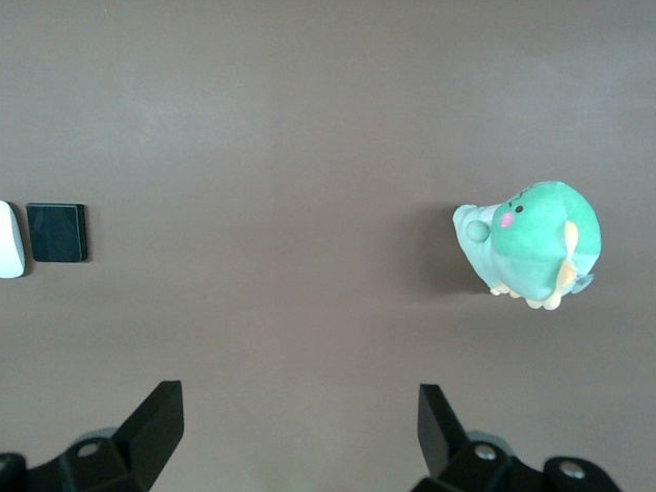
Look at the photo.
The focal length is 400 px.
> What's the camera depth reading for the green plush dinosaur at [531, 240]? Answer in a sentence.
The camera depth at the green plush dinosaur at [531, 240] is 0.398 m.
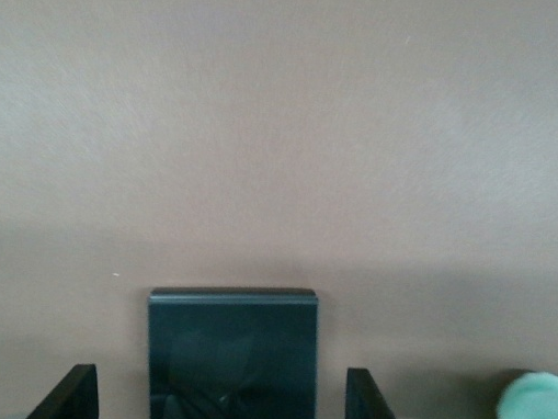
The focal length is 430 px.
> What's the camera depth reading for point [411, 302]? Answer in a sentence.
The camera depth at point [411, 302] is 0.196 m.
